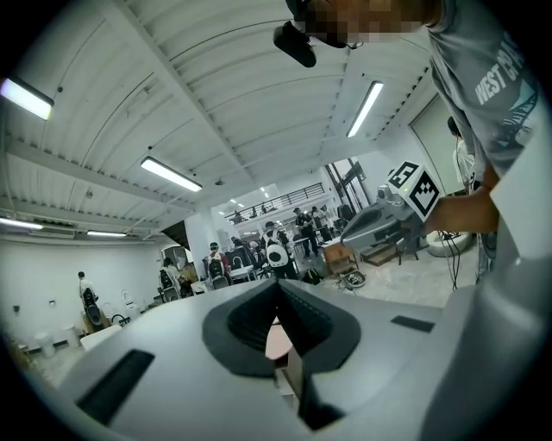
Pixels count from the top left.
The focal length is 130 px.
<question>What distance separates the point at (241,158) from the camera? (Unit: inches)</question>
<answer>89.8 inches</answer>
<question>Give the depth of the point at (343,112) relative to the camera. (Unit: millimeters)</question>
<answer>1711 millimeters</answer>
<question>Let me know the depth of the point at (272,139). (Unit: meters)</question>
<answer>2.077 meters</answer>
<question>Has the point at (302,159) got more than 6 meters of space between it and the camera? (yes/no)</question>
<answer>no</answer>
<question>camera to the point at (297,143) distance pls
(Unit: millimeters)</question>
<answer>2365 millimeters</answer>
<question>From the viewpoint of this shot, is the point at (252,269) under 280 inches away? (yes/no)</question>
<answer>yes</answer>
